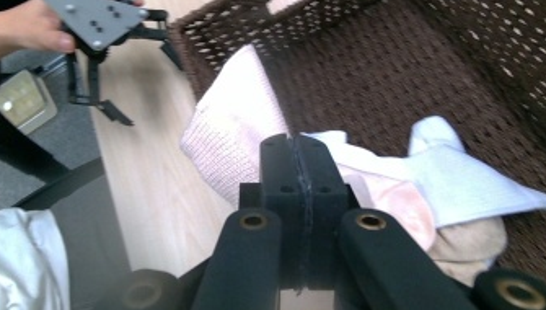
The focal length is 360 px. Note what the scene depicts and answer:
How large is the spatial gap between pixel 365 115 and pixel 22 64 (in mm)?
1696

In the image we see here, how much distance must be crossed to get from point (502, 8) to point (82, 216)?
0.53 meters

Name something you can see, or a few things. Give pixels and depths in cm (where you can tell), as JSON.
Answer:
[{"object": "pale pink cloth", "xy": [228, 131]}, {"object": "light blue cloth", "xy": [468, 183], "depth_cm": 29.1}, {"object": "dark brown wicker basket", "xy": [434, 51], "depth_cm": 36.7}]

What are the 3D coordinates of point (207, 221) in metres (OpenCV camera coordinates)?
(-0.068, 0.068, 0.368)

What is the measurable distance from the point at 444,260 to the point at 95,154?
1.23m

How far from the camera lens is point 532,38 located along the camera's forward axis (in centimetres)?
28.7

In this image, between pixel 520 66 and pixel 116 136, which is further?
pixel 116 136

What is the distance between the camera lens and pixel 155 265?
365mm

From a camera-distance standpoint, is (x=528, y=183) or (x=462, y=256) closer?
(x=462, y=256)

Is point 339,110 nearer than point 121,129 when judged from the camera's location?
Yes

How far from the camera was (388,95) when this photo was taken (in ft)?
1.20

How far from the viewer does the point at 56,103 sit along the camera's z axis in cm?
136.3

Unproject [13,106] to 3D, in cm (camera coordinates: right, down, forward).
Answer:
(-99.4, -18.4, 130.3)

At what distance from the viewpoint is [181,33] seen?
307 millimetres

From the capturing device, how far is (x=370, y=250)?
0.06 meters

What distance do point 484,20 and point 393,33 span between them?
8.7 cm

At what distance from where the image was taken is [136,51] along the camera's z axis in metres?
0.47

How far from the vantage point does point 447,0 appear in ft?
1.17
